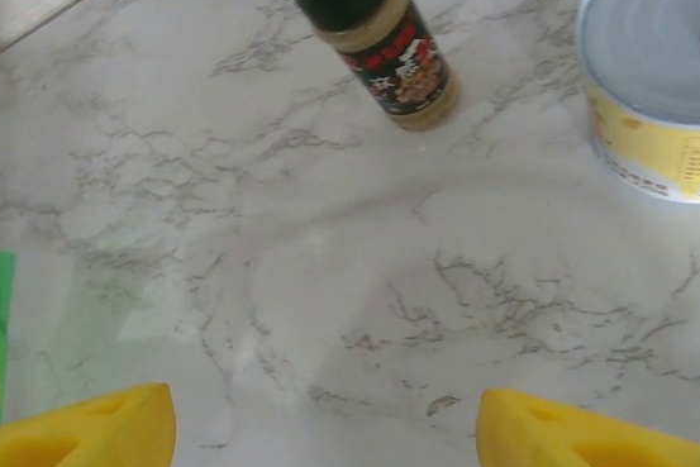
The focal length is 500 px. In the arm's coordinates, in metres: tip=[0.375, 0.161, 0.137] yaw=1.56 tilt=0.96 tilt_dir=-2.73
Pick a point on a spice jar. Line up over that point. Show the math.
Spice jar: pixel (368, 20)
Going straight down, the gripper lands at: (490, 426)
Gap right in the image ≈ -0.005 m
Gap up in the image ≈ 0.135 m
Image right, in the arm's axes = (cos(yaw), sin(yaw)) = (cos(1.56), sin(1.56)) = (0.011, 1.000)
Image up, in the arm's axes = (-sin(yaw), cos(yaw)) = (-1.000, 0.011)
Move = gap right * image right + gap up * image up = -0.005 * (0.011, 1.000) + 0.135 * (-1.000, 0.011) = (-0.135, -0.004) m
Target = tip + move = (0.375, 0.161) + (-0.135, -0.004) = (0.240, 0.157) m
Distance to move = sqrt((-0.135)^2 + (-0.004)^2) = 0.135 m
Lined up already (within 0.02 m)? 0.135 >= 0.02, so no
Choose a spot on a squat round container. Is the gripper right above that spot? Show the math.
Squat round container: pixel (667, 77)
Going straight down, the gripper lands at: (490, 426)
Gap right in the image ≈ 0.076 m
Gap up in the image ≈ 0.088 m
Image right, in the arm's axes = (cos(yaw), sin(yaw)) = (cos(1.56), sin(1.56)) = (0.011, 1.000)
Image up, in the arm's axes = (-sin(yaw), cos(yaw)) = (-1.000, 0.011)
Move = gap right * image right + gap up * image up = 0.076 * (0.011, 1.000) + 0.088 * (-1.000, 0.011) = (-0.087, 0.077) m
Target = tip + move = (0.375, 0.161) + (-0.087, 0.077) = (0.288, 0.238) m
Distance to move = sqrt((-0.087)^2 + 0.077^2) = 0.116 m
Lined up (within 0.02 m)? 0.116 >= 0.02, so no
